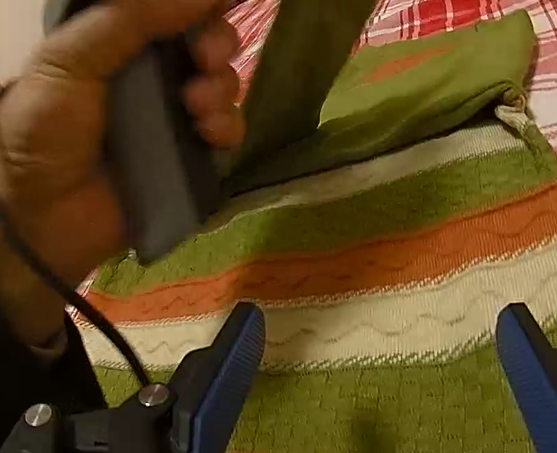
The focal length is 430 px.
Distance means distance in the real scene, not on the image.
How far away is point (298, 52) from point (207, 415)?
0.22 m

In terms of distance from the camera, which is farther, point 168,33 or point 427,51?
point 427,51

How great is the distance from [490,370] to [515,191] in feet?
0.31

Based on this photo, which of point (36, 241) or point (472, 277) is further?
point (472, 277)

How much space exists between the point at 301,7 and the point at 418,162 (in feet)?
0.38

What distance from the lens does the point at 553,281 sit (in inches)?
5.56

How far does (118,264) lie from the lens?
1.343ft

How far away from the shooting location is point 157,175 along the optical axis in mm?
140

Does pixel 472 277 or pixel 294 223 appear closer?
pixel 472 277

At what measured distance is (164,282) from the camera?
1.064 ft

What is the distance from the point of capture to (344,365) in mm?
179

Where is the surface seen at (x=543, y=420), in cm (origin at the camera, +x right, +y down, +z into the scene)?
(5.2, 4.1, 6.9)

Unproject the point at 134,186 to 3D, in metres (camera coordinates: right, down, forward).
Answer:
(-0.050, -0.013, 0.141)

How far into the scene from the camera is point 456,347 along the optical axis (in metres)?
0.15

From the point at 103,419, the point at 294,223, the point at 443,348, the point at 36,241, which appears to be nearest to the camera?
the point at 103,419

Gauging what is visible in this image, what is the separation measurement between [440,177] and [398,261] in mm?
61

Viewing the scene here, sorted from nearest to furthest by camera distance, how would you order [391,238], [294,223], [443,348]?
[443,348] < [391,238] < [294,223]

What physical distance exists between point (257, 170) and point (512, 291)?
23.4cm

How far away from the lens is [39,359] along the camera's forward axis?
0.14 metres

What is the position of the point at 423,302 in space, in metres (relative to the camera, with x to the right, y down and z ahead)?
(0.062, 0.034, 0.176)

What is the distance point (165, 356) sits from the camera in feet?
0.85

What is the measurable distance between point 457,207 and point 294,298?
0.10 metres

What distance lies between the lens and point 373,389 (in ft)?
0.54
